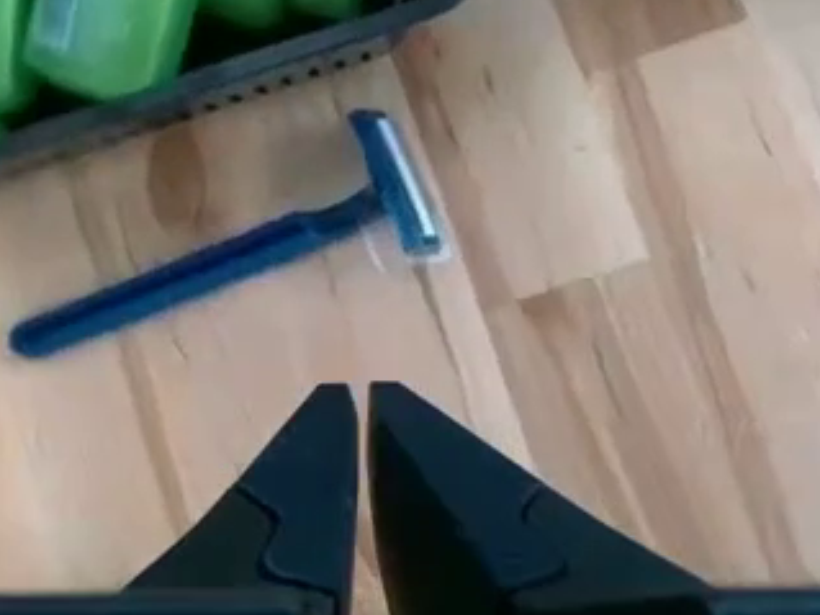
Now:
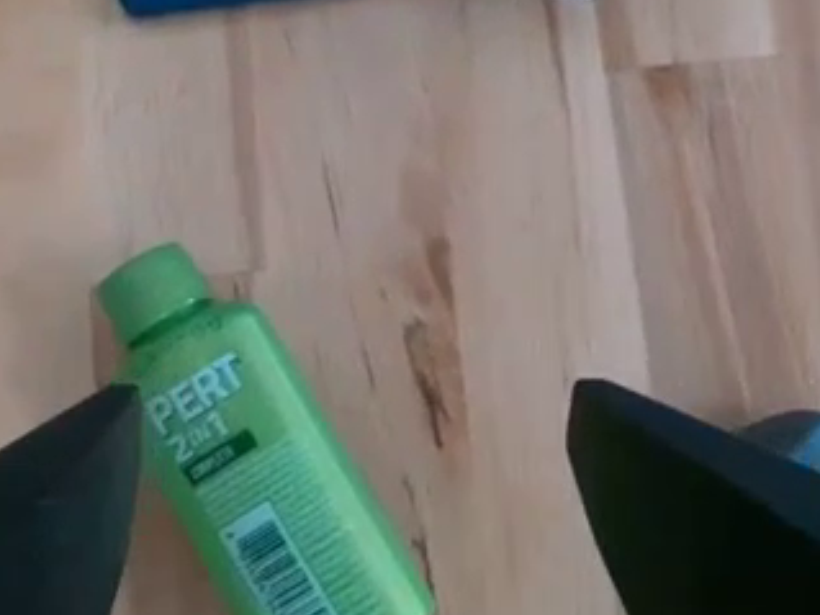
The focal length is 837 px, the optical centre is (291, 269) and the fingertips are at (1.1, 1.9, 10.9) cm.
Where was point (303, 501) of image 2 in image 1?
out of view
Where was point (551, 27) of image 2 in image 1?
[420, 278]
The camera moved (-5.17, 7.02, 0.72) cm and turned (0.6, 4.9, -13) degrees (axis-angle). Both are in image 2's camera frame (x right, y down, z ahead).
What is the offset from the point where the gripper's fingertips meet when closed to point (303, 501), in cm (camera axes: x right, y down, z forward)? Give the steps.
Match in image 1: out of view, so can't triangulate
Depth by eye ~ 17.0 cm
Right of the camera = (x - centre x) * depth / focal length = (303 - 291) * 17.0 / 837 = 0.2 cm
Down from the camera = (y - centre y) * depth / focal length = (501 - 269) * 17.0 / 837 = 4.7 cm
From the fingertips = (right, down, depth) - fingertips = (0.2, 4.7, 17.0) - (1.1, 1.9, 10.9) = (-0.9, 2.8, 6.1) cm
Between the fingers? no
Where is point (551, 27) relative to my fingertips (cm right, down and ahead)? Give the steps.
Match in image 1: (420, 278)
Lens distortion: small
With the camera's turn undone = (420, 278) rotated by (-0.6, -4.9, 13) degrees = (342, 307)
Parallax in y = 307 - 27 = 280 px
Pixels from centre = 307 - 269 = 38 px
Depth = (focal length * move down - pixels from centre * move ahead) / parallax = (837 * 7.02 - 38 * 0.72) / 280 = (5875.74 - 27.36) / 280 = 5848.38 / 280 = 20.9 cm
Right of the camera = (x - centre x) * depth / focal length = (551 - 291) * 20.9 / 837 = 6.5 cm
Down from the camera = (y - centre y) * depth / focal length = (27 - 269) * 20.9 / 837 = -6.0 cm
From the fingertips = (right, down, depth) - fingertips = (6.5, -6.0, 20.9) - (1.1, 1.9, 10.9) = (5.4, -7.9, 10.0) cm
Between the fingers? no
